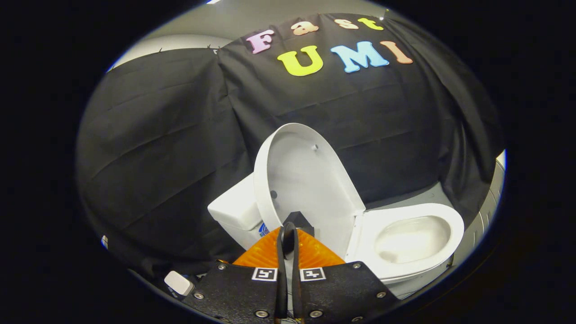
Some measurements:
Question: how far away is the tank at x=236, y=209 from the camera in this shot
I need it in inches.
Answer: Around 7.7 in

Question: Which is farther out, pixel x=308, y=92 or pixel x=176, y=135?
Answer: Pixel x=308, y=92

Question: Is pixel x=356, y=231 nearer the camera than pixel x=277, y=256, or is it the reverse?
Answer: Pixel x=277, y=256

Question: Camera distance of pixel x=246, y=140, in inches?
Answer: Around 39.4 in

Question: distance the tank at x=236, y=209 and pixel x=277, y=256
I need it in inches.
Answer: Around 5.0 in

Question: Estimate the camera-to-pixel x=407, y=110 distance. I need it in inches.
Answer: Around 29.9 in

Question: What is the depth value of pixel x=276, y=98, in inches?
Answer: Around 37.4 in

